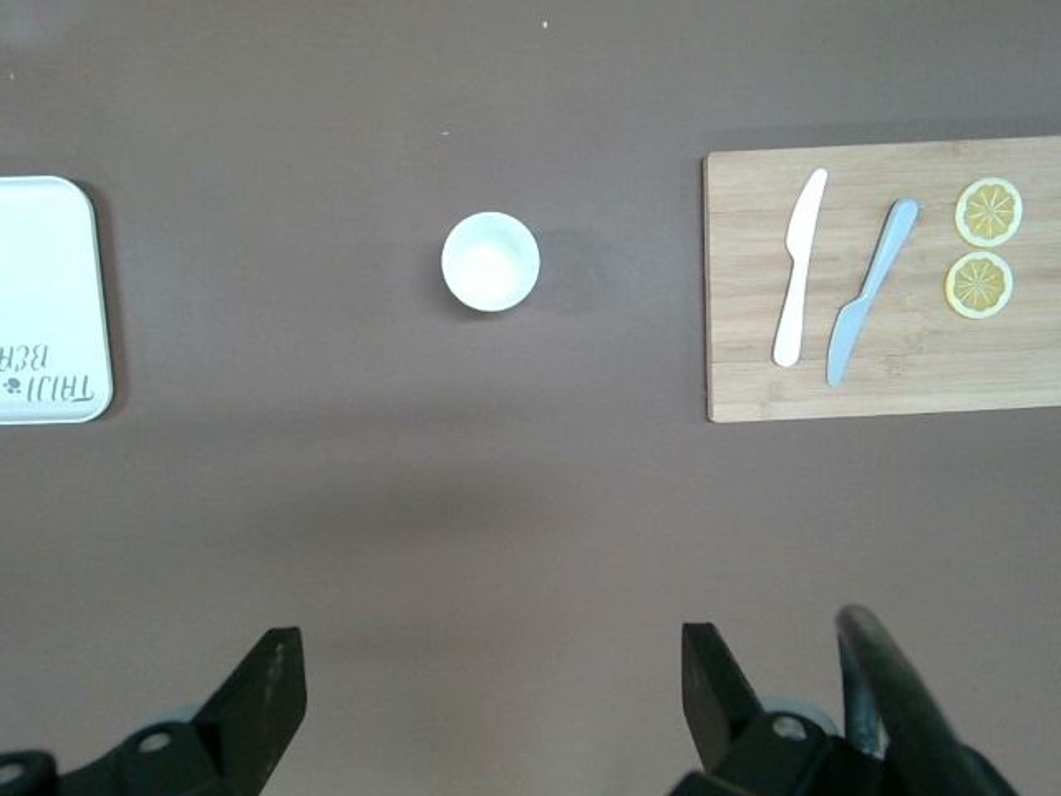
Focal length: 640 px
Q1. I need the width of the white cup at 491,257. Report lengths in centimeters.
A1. Maybe 8cm.

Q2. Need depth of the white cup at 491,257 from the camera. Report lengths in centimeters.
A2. Close to 57cm.

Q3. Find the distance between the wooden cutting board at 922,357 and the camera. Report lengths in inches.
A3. Its depth is about 23in.

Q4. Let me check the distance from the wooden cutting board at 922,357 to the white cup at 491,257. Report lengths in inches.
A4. Roughly 16in.

